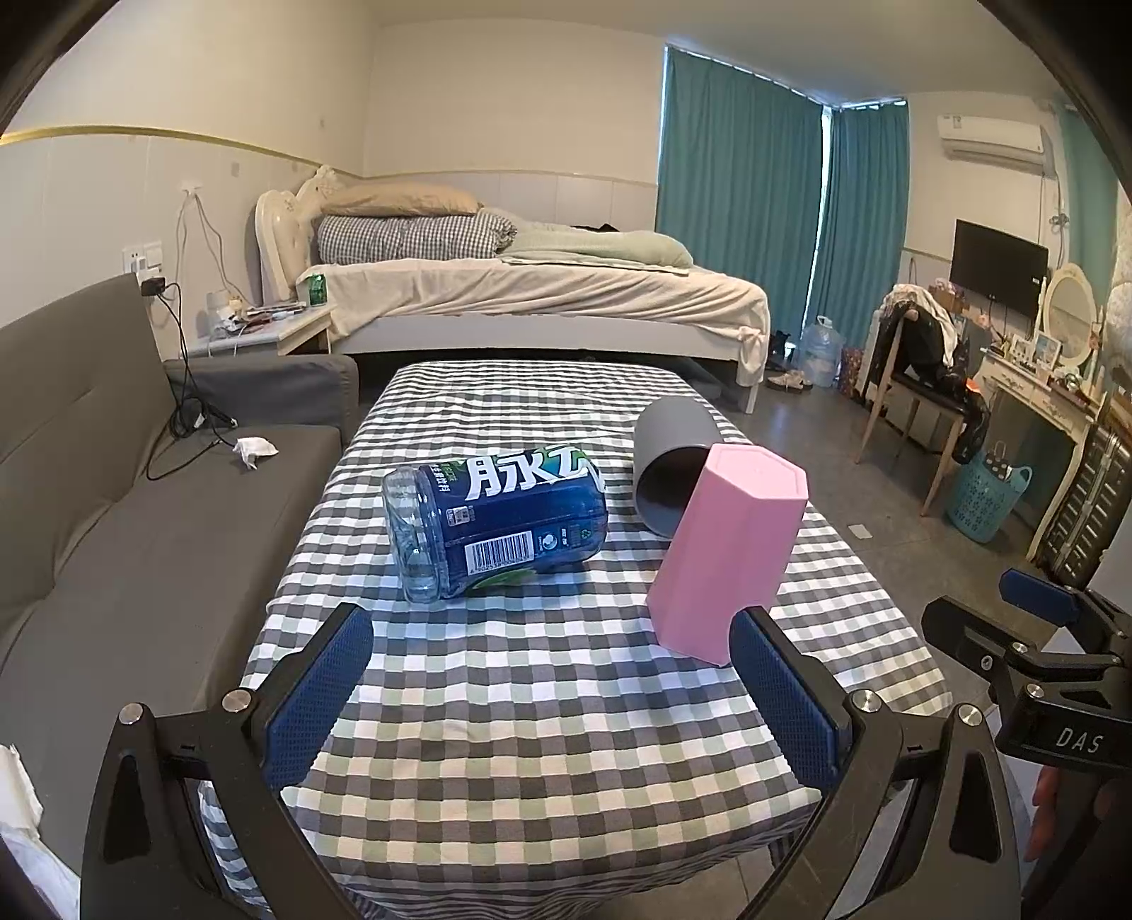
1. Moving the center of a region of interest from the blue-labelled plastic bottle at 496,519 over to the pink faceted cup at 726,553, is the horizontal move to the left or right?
right
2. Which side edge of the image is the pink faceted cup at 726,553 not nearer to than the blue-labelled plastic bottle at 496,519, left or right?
left
